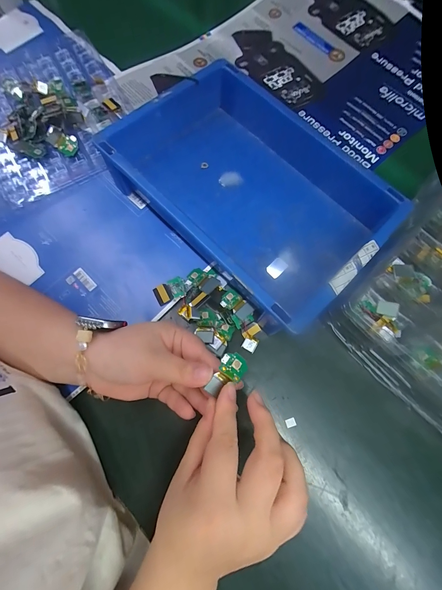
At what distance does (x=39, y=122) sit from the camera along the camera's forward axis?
0.35m

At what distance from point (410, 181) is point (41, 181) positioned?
527 millimetres

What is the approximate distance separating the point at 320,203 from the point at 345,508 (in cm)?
34.2

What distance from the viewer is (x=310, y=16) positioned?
0.48m

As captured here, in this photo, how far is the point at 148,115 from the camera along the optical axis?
310mm

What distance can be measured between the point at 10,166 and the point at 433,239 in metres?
0.53

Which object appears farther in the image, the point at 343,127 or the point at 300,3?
the point at 300,3

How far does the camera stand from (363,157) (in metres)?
0.40

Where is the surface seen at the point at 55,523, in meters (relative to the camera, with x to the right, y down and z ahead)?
(-0.109, 0.150, 0.173)

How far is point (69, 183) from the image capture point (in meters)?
0.34

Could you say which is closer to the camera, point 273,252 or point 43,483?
point 43,483

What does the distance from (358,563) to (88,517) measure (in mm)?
248

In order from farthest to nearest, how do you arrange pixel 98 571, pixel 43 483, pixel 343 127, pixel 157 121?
pixel 343 127, pixel 157 121, pixel 98 571, pixel 43 483

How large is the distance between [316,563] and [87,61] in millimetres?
686

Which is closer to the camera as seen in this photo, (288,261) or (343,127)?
(288,261)

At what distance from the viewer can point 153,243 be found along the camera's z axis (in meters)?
0.33

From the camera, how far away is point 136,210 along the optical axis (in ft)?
1.12

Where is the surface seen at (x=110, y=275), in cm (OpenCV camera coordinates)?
(-13.3, -2.4, 31.8)

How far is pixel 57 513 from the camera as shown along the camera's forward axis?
0.578ft

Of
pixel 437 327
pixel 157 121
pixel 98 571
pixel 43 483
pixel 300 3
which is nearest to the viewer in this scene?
pixel 43 483

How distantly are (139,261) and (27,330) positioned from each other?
0.14 metres

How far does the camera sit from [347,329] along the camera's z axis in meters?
0.27

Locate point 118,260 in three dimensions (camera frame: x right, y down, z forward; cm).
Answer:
(-12.5, -4.2, 32.2)
